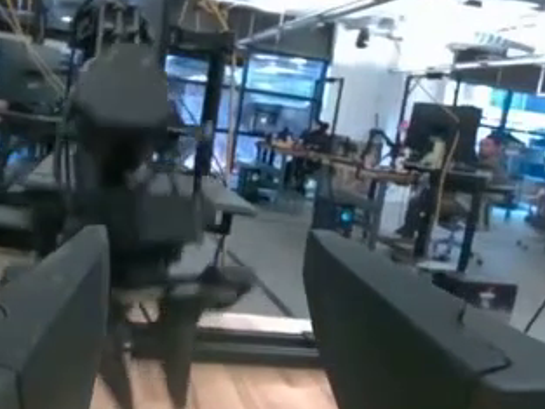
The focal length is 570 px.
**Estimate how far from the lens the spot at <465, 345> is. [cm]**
It's roughly 6.9 cm from the lens.

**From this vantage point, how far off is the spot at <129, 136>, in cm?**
34.6 cm, roughly.

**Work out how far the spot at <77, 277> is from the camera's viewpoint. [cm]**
Depth: 7.9 cm.

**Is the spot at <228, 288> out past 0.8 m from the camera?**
no

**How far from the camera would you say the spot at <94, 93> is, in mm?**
Roughly 337 mm from the viewpoint.

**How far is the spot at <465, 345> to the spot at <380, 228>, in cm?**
Around 524.8 cm, point to point.

